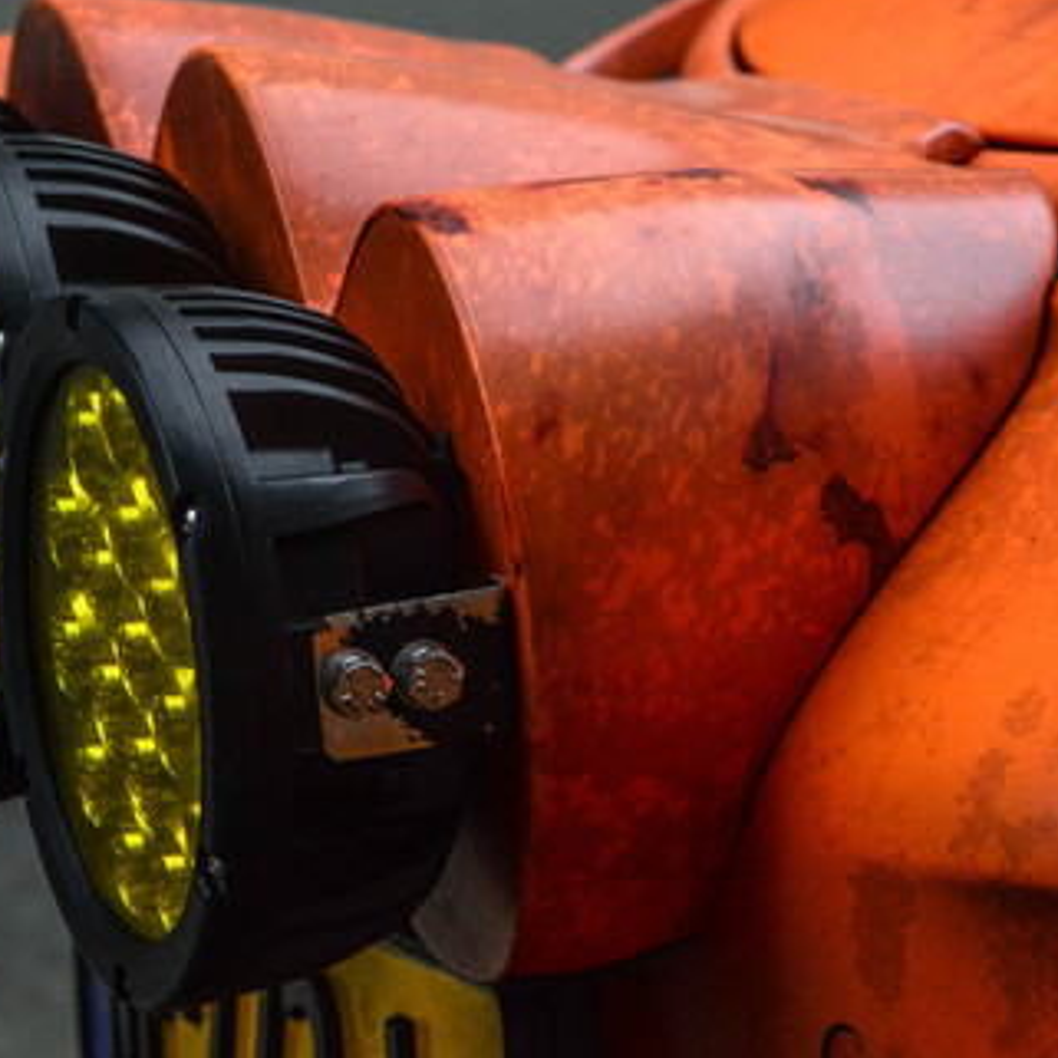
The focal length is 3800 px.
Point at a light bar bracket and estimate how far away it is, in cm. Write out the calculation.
Location: (390, 650)
Edge pixels: (314, 697), (515, 644)
Size in the image = sqrt((515 - 314)^2 + (697 - 644)^2) = 208 px
Actual size ≈ 6.2 cm
Depth = focal length * actual size / size in the image = 3800 * 6.2 / 208 = 113.3 cm
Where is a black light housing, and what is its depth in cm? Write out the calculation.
Location: (262, 627)
Edge pixels: (215, 291), (301, 970)
Size in the image = sqrt((301 - 215)^2 + (970 - 291)^2) = 684 px
Actual size ≈ 20.5 cm
Depth = focal length * actual size / size in the image = 3800 * 20.5 / 684 = 113.9 cm
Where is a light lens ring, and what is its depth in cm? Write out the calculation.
Location: (117, 657)
Edge pixels: (77, 367), (149, 934)
Size in the image = sqrt((149 - 77)^2 + (934 - 367)^2) = 572 px
Actual size ≈ 18.1 cm
Depth = focal length * actual size / size in the image = 3800 * 18.1 / 572 = 120.2 cm
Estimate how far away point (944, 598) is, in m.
1.201
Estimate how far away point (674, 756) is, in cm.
118.1
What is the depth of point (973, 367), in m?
1.236
